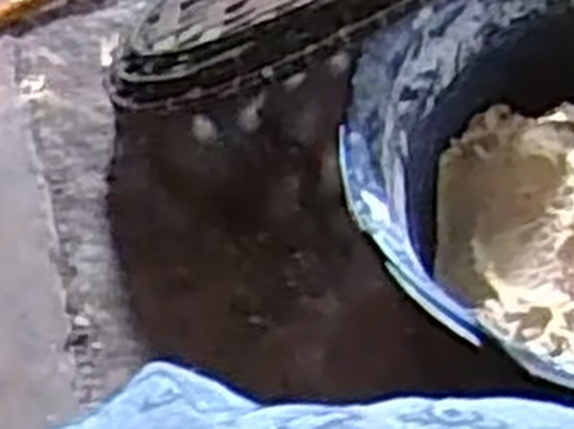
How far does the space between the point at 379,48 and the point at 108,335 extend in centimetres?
31.0

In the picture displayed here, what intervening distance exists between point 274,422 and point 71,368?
1.364ft

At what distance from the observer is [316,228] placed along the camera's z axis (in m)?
0.984

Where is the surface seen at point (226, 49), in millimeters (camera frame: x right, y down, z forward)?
(-41, -113, 847)

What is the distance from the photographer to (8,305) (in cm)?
95.9

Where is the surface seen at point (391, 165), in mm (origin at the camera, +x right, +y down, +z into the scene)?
(72, -34, 848)

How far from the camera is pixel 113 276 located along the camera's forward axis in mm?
984

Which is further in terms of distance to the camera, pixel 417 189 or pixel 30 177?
pixel 30 177

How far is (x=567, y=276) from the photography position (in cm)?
79.1

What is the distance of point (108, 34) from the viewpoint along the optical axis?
1149 millimetres

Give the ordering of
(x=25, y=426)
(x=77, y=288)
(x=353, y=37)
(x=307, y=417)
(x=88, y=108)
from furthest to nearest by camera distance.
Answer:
(x=88, y=108)
(x=77, y=288)
(x=25, y=426)
(x=353, y=37)
(x=307, y=417)

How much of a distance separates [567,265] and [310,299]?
0.737ft

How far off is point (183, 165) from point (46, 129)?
0.129 m

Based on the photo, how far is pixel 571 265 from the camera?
793mm

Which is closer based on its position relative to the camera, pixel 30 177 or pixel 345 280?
pixel 345 280

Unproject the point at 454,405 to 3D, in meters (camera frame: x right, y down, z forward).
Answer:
(0.074, 0.085, 0.544)

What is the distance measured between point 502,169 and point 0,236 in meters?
0.407

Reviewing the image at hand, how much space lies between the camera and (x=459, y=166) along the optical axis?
932 millimetres

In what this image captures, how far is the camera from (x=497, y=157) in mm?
912

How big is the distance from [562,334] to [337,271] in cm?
23.7

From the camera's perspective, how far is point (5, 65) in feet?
3.668

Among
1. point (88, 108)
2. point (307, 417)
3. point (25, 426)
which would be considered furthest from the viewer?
point (88, 108)

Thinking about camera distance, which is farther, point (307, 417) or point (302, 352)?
point (302, 352)
